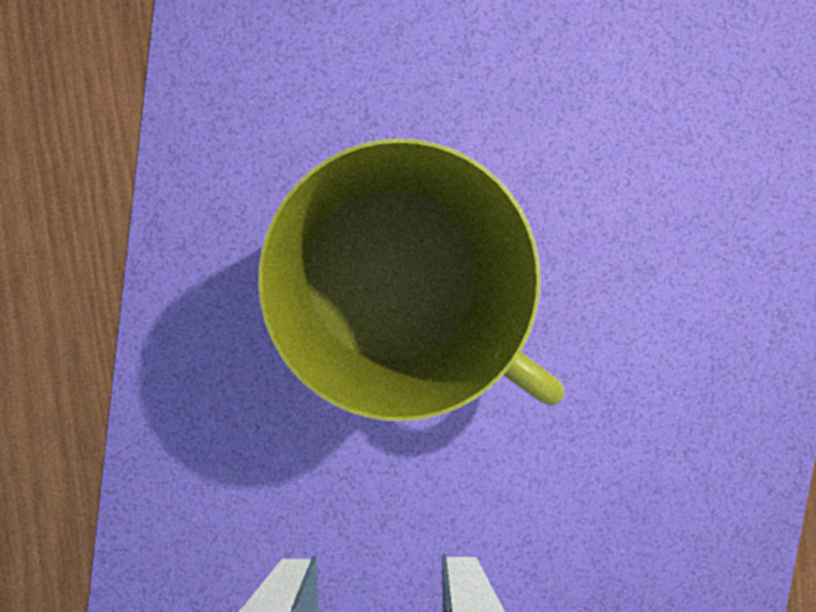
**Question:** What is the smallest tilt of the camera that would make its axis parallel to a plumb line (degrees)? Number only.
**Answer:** 5

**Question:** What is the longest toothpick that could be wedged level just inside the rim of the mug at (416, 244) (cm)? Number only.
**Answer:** 8.0

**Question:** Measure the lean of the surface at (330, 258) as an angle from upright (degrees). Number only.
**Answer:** 90

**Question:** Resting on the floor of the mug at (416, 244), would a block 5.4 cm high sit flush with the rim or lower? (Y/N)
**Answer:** Y

